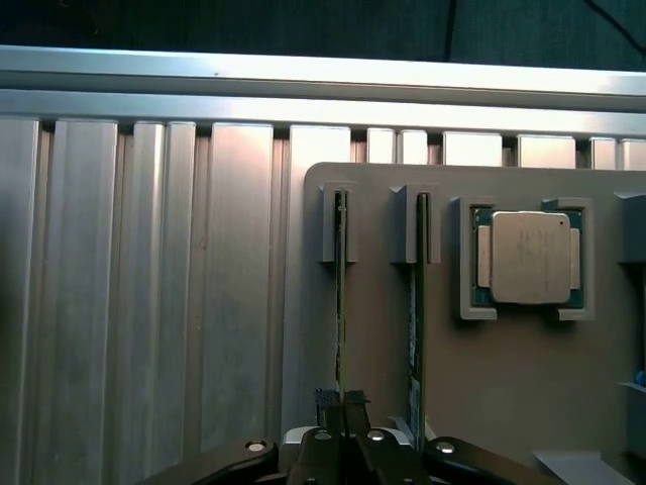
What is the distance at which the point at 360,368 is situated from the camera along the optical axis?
0.192 meters

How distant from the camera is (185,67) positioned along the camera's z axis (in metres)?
0.204

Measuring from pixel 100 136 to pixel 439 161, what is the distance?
6.91 inches

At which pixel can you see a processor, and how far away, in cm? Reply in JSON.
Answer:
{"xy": [525, 258], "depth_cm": 18.3}

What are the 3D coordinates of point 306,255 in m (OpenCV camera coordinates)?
(-0.008, 0.004, 0.199)

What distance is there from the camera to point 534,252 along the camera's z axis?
7.21 inches

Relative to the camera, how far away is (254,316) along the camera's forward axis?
7.83 inches

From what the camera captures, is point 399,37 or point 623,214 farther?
point 399,37

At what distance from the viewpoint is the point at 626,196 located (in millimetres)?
202

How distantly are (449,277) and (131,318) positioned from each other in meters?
0.159

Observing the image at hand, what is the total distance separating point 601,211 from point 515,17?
47.06 inches

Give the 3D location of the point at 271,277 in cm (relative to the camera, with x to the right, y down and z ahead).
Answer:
(-2.6, 1.5, 20.1)

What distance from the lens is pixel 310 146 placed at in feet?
0.670

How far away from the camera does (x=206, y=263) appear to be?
0.657ft

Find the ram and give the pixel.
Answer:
[341, 303]

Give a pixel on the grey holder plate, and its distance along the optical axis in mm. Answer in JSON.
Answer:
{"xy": [505, 405], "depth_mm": 194}

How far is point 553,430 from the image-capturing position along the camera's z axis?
0.195 meters

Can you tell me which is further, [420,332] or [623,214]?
[623,214]

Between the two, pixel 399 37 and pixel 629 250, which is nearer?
pixel 629 250

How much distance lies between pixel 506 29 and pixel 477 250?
121.0cm
